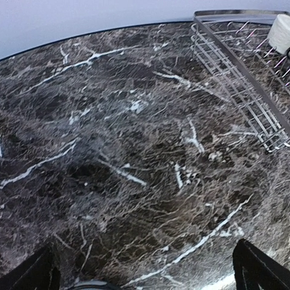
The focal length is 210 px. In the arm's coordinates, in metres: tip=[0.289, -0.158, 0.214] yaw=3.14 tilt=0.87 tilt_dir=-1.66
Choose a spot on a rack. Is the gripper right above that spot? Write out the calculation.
Rack: at (256, 84)
Spot straight below the gripper: (133, 244)
Error right in the image ~ 0.180 m
Error up in the image ~ 0.206 m
Image right, in the arm's axes = (cos(yaw), sin(yaw)) = (cos(3.14), sin(3.14)) = (-1.000, 0.002)
Image up, in the arm's axes = (-sin(yaw), cos(yaw)) = (-0.002, -1.000)
Move = error right * image right + error up * image up = 0.180 * (-1.000, 0.002) + 0.206 * (-0.002, -1.000) = (-0.180, -0.206) m
Target = tip + move = (0.289, -0.158) + (-0.180, -0.206) = (0.109, -0.364) m
Length of the move = sqrt((-0.180)**2 + (-0.206)**2) = 0.274 m
Lined up (within 0.02 m)? 0.274 >= 0.02, so no
